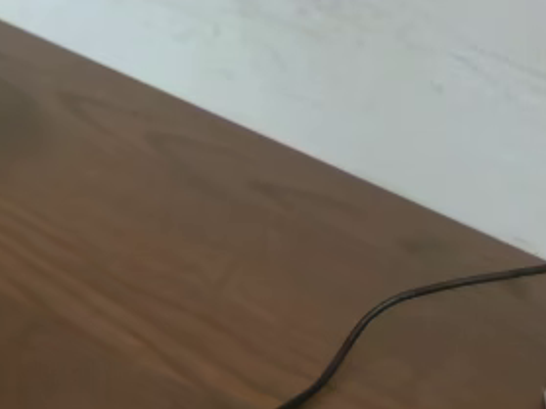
distance from camera to the spot at (347, 147) (cm): 62.0
shallower of the spot at (20, 196) and the spot at (194, 30): spot at (20, 196)
the spot at (92, 177) z-depth (cm): 46.6
lens-to-spot at (474, 177) distance (cm): 59.7
the spot at (521, 249) depth from viewpoint (cm): 60.4
